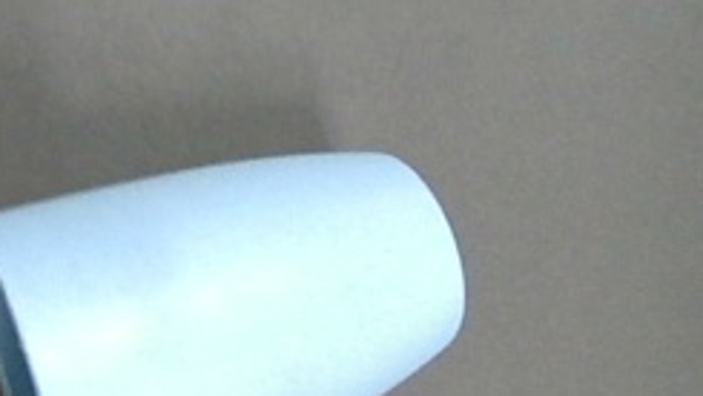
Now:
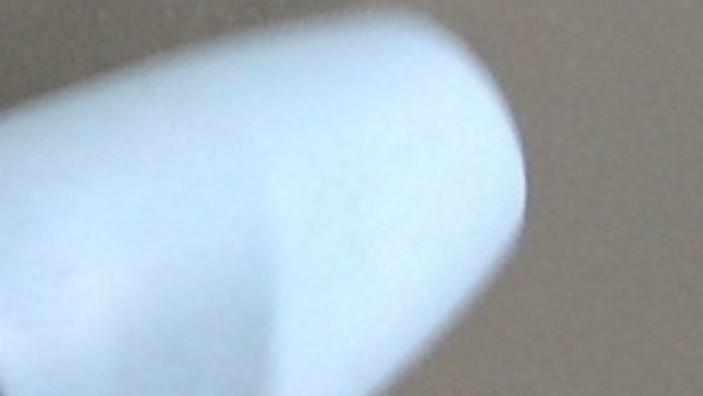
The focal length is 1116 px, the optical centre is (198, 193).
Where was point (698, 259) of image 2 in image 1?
[585, 215]
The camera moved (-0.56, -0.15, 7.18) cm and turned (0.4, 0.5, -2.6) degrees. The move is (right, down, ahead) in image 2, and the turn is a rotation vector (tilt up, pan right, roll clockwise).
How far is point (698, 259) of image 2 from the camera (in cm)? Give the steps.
Match in image 1: (585, 215)
Lens distortion: small
Without the rotation = (585, 215) rotated by (-0.4, -0.5, 2.6) degrees = (573, 240)
Parallax in x = 573 - 698 = -125 px
Pixels from centre = 573 - 198 = 375 px
Depth = (focal length * move right - pixels from centre * move ahead) / parallax = (1116 * (-0.56) - 375 * 7.18) / (-125) = (-624.96 - 2692.5) / (-125) = -3317.46 / (-125) = 26.5 cm
